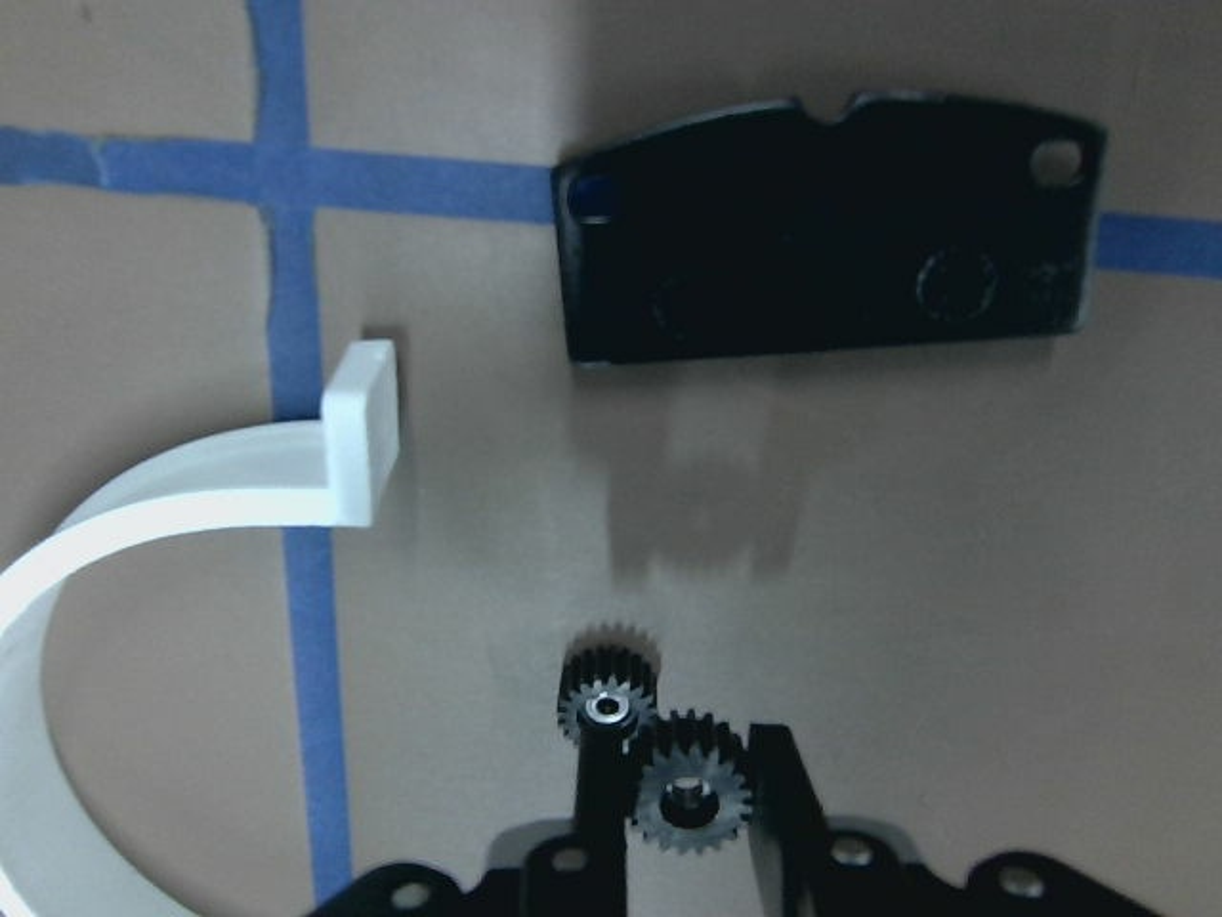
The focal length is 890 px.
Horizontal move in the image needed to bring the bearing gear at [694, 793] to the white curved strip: left.
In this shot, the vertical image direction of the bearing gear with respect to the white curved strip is down.
